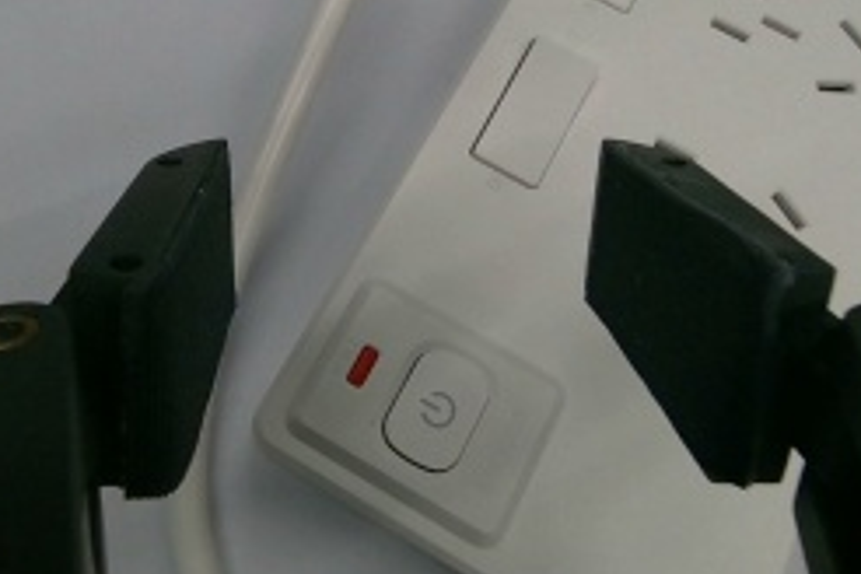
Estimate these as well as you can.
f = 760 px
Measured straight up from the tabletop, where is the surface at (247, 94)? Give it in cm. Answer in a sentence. It's 0.0 cm up.
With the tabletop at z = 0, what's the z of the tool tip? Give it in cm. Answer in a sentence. I'd estimate 4.8 cm.
